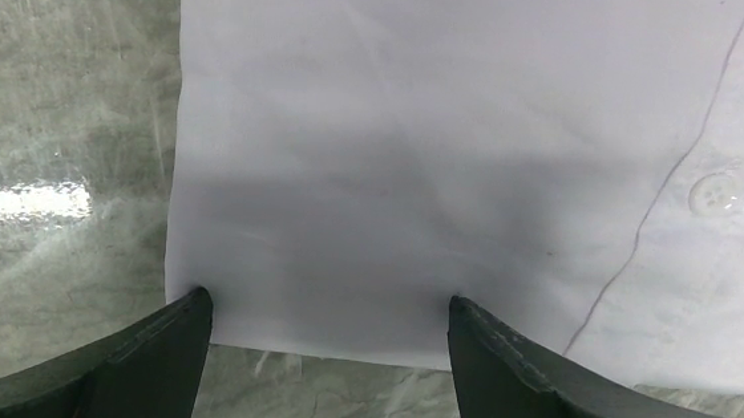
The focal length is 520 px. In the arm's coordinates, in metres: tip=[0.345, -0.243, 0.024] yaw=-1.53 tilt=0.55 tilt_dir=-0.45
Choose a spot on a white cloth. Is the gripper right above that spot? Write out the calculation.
White cloth: at (433, 110)
Where the gripper would land: (322, 296)
Offset right in the image ≈ 0.029 m
Offset up in the image ≈ 0.054 m
Image right, in the arm's axes = (cos(yaw), sin(yaw)) = (cos(-1.53), sin(-1.53)) = (0.041, -0.999)
Image up, in the arm's axes = (-sin(yaw), cos(yaw)) = (0.999, 0.041)
Move = offset right × image right + offset up × image up = 0.029 × (0.041, -0.999) + 0.054 × (0.999, 0.041) = (0.055, -0.027) m
Target = tip + move = (0.345, -0.243) + (0.055, -0.027) = (0.400, -0.270) m
Length of the move = √(0.055² + (-0.027)²) = 0.061 m
Lined up (within 0.02 m)? 0.061 ≥ 0.02, so no
